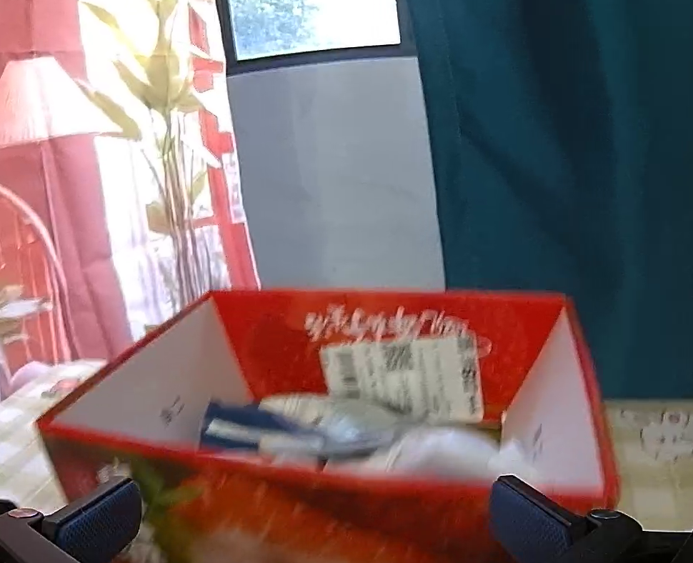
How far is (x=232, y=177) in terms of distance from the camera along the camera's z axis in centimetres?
107.4

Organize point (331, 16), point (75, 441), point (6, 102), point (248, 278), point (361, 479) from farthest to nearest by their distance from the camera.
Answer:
point (331, 16) > point (248, 278) > point (6, 102) > point (75, 441) > point (361, 479)

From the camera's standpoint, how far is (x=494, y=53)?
0.421 m

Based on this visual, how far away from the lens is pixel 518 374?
40.1cm

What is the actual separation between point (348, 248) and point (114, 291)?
1.385 m

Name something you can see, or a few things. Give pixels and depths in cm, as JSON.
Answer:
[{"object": "red box", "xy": [333, 499], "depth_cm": 21.1}]

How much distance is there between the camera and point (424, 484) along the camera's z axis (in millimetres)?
198

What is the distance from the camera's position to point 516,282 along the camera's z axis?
484 millimetres

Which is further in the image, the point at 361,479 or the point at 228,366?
the point at 228,366

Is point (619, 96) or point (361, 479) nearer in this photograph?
point (361, 479)

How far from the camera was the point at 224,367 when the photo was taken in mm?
456

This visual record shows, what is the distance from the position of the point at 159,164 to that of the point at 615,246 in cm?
72.3

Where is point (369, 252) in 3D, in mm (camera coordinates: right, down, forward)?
(88, -114, 2104)

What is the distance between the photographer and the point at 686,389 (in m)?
0.455

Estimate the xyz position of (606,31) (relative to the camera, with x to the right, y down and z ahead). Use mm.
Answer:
(210, -209, 363)

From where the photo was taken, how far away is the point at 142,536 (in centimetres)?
26.4

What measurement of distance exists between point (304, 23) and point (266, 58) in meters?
0.208

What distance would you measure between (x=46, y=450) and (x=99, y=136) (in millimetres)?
599
